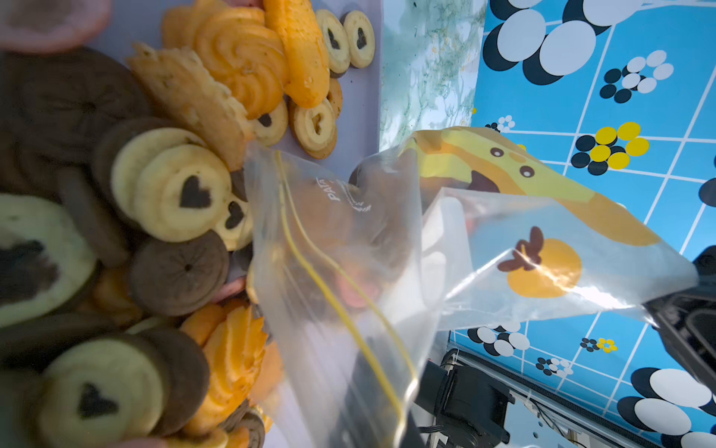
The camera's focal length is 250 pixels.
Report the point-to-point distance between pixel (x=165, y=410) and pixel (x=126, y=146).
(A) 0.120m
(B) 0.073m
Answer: (B) 0.073m
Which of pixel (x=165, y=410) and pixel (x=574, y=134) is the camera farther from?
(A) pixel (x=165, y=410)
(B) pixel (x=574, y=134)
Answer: (B) pixel (x=574, y=134)
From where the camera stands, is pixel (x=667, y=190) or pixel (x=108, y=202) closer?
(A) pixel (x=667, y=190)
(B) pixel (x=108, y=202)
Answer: (B) pixel (x=108, y=202)
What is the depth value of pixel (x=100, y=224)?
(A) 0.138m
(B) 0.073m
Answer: (B) 0.073m
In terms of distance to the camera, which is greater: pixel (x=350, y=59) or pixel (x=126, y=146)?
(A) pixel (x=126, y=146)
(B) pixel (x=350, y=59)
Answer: (B) pixel (x=350, y=59)
